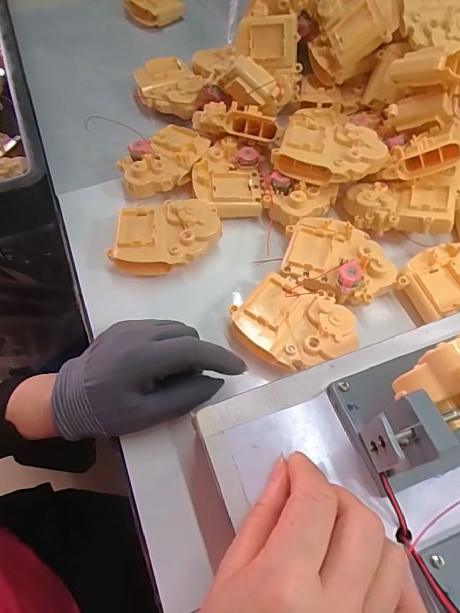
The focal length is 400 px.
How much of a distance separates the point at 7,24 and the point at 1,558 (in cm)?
66.3

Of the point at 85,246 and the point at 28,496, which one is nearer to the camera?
the point at 85,246

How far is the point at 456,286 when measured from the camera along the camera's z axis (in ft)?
1.130

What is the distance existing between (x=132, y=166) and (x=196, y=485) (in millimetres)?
301

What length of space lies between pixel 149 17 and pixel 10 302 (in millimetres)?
448

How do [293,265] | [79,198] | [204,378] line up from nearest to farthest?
[204,378], [293,265], [79,198]

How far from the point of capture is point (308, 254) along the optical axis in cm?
35.9

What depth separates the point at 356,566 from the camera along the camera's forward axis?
16.7 centimetres

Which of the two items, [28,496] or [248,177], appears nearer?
[248,177]

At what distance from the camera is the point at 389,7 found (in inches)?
15.35

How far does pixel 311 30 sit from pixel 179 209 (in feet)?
0.933

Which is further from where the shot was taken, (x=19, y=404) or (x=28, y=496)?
(x=28, y=496)

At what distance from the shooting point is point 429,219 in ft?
1.164

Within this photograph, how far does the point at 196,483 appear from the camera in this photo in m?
0.289

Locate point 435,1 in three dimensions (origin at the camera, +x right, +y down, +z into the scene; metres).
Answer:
(0.199, -0.296, 0.390)

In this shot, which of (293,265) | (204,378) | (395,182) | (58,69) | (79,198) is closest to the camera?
(204,378)

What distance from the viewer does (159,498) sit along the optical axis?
0.288m

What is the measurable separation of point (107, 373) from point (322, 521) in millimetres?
167

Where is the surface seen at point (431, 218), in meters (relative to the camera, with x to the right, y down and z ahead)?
(0.179, -0.078, 0.354)

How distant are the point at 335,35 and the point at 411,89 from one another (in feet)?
0.348

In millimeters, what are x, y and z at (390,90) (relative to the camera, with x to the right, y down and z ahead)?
(170, -230, 428)

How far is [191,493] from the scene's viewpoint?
28.6 centimetres

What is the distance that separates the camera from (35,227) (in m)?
0.478
